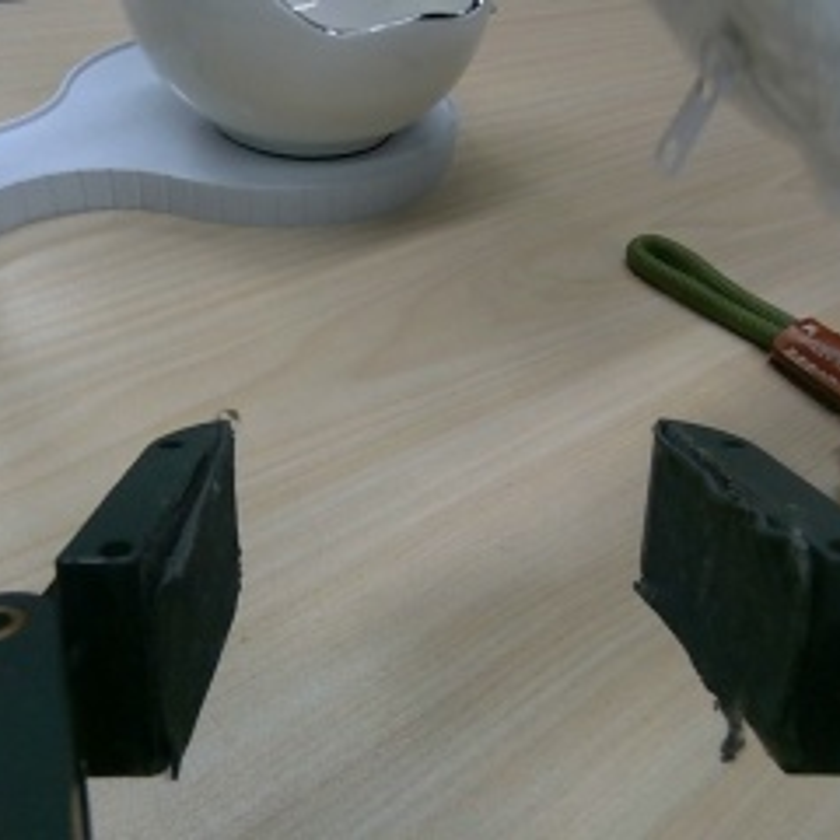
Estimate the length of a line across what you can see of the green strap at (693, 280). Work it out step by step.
Physical span ≈ 6.0 cm
Endpoints: (630, 243), (777, 331)
Span in pixels = √((777 − 630)² + (331 − 243)²) = 171 px
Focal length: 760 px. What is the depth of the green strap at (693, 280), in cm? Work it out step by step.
Distance from the camera = focal length × physical span ÷ span in pixels = 760 × 6.0 ÷ 171 = 26.7 cm
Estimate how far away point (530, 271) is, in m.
0.276
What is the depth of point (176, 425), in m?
0.204
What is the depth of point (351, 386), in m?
0.222
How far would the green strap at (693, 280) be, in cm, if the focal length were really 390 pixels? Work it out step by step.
Distance from the camera = focal length × physical span ÷ span in pixels = 390 × 6.0 ÷ 171 = 13.7 cm
